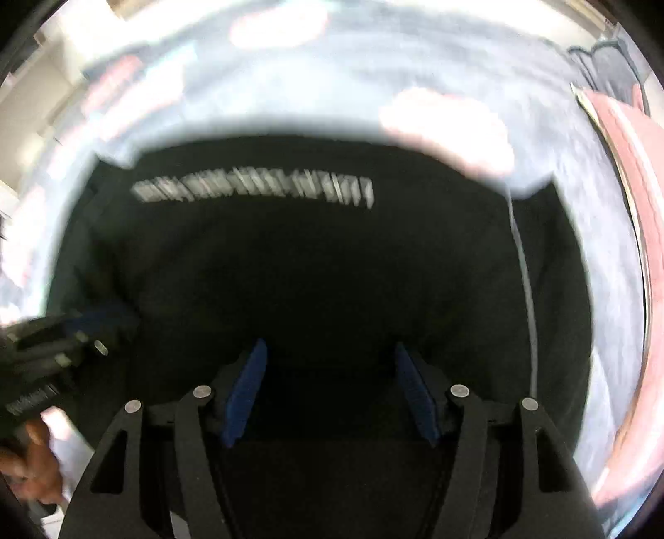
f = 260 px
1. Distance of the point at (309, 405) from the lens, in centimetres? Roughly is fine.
11
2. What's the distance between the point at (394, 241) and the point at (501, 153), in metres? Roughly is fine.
0.21
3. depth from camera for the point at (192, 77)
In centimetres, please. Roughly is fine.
31
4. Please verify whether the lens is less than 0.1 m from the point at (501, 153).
no
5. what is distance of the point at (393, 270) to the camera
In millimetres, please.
139
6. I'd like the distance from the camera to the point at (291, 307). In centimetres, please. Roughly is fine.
13
